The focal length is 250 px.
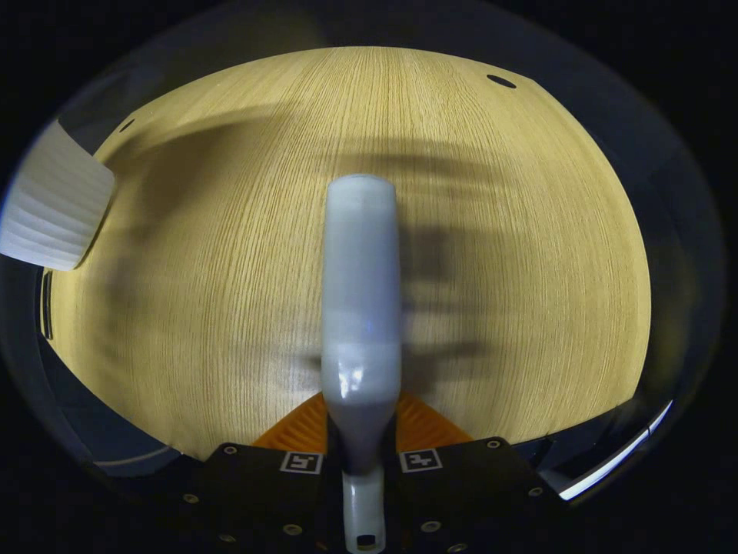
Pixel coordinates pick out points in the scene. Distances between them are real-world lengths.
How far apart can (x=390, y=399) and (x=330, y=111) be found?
0.282m

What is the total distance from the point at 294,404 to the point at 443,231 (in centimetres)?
17.3

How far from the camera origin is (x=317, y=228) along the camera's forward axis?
16.9 centimetres

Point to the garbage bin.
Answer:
[55,208]

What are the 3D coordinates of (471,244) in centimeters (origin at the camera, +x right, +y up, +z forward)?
(7.5, 2.7, 16.6)

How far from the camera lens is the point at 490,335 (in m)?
0.153

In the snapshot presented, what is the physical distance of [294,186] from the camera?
177 mm

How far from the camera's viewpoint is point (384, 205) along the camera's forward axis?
0.114 meters

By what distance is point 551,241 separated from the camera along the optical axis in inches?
6.55

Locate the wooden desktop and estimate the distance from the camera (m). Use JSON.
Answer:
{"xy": [513, 269], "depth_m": 0.161}

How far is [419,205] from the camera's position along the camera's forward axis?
0.173m

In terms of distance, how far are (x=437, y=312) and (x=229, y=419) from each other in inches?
7.18

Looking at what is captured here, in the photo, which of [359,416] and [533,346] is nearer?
[359,416]

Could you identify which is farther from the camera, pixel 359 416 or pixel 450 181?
pixel 450 181

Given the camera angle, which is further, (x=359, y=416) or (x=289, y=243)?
(x=289, y=243)

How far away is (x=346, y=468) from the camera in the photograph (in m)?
0.091

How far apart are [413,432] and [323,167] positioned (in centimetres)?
21.1

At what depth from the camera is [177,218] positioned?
0.172 meters

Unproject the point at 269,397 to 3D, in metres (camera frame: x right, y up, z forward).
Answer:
(-0.068, -0.094, 0.141)

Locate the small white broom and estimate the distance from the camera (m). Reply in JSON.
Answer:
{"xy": [360, 285], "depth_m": 0.104}
